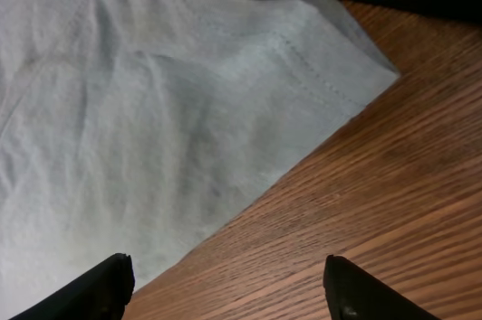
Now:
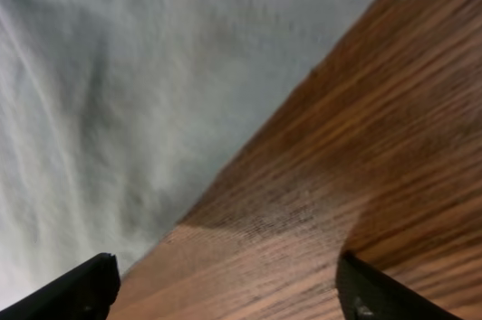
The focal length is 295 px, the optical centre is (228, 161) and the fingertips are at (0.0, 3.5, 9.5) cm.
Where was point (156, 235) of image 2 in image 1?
[225, 220]
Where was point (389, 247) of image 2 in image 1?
[391, 236]
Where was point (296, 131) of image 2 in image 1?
[335, 153]
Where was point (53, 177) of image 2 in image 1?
[152, 174]
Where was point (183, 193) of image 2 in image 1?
[253, 190]
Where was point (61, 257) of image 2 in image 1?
[140, 234]
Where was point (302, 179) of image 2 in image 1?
[335, 186]
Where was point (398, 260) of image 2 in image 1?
[397, 246]
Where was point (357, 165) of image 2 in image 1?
[373, 179]
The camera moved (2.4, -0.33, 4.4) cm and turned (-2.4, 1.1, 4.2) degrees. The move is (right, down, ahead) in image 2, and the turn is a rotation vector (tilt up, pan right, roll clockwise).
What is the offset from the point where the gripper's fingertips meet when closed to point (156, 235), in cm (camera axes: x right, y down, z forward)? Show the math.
In image 1: (225, 220)
Lens distortion: small
Corrected for the turn = (225, 220) rotated by (2.4, -1.1, -4.2) degrees = (223, 208)
Disparity in x = 223 - 156 = 67 px
Pixels from centre = 223 - 228 = -5 px
Depth = (focal length · move right - pixels from centre · move ahead) / disparity = (295 · 2.4 - (-5) · 4.4) / 67 = (708 - (-22)) / 67 = 730 / 67 = 10.9 cm
Right of the camera = (x - centre x) · depth / focal length = (156 - 228) · 10.9 / 295 = -2.7 cm
Down from the camera = (y - centre y) · depth / focal length = (235 - 161) · 10.9 / 295 = 2.7 cm
From the fingertips = (right, down, depth) - fingertips = (-2.7, 2.7, 10.9) - (0.0, 3.5, 9.5) = (-2.7, -0.8, 1.4) cm
Between the fingers? no
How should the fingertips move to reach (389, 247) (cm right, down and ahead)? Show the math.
In image 1: (391, 236)
Lens distortion: small
Corrected for the turn = (391, 236) rotated by (2.4, -1.1, -4.2) degrees = (387, 211)
Disparity in y = 211 - 247 = -36 px
Pixels from centre = 211 - 161 = 50 px
Depth = (focal length · move down - pixels from centre · move ahead) / disparity = (295 · (-0.33) - 50 · 4.4) / (-36) = (-97.35 - 220) / (-36) = -317.35 / (-36) = 8.8 cm
Right of the camera = (x - centre x) · depth / focal length = (389 - 228) · 8.8 / 295 = 4.8 cm
Down from the camera = (y - centre y) · depth / focal length = (247 - 161) · 8.8 / 295 = 2.6 cm
From the fingertips = (right, down, depth) - fingertips = (4.8, 2.6, 8.8) - (0.0, 3.5, 9.5) = (4.8, -0.9, -0.7) cm
Between the fingers? maybe
